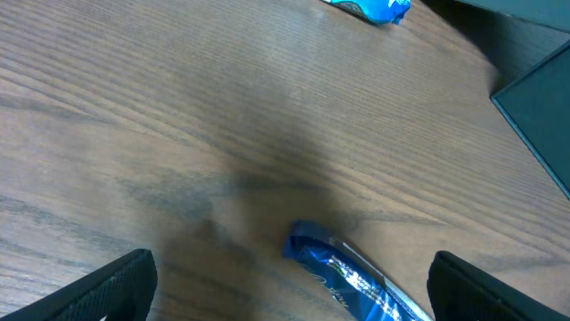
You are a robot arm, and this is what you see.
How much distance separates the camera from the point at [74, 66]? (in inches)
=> 8.2 in
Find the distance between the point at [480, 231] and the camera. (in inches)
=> 9.1 in
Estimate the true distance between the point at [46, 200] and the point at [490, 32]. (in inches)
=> 17.4 in
